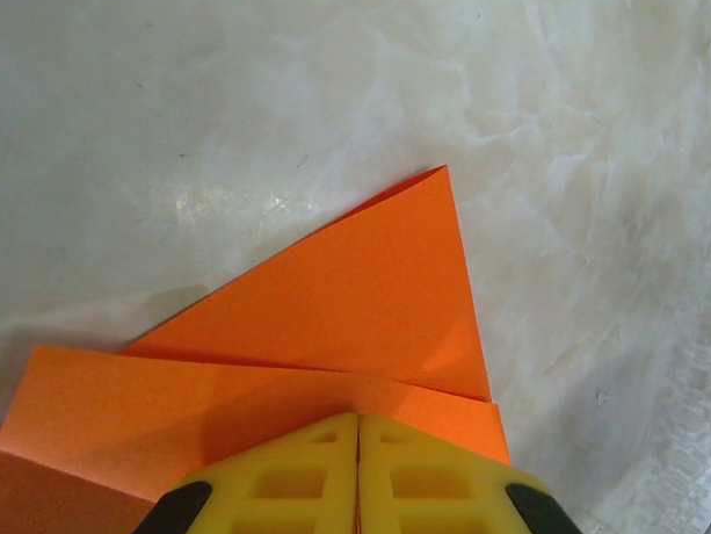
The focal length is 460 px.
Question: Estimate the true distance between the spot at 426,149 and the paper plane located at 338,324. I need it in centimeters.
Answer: 4.0 cm.

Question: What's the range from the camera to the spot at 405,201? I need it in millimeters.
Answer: 90 mm.

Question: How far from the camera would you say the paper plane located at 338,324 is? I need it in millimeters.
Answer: 84 mm.

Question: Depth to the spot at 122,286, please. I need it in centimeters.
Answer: 6.2 cm.

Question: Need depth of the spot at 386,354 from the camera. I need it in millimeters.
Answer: 92 mm.

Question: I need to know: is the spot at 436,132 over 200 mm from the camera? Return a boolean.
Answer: False

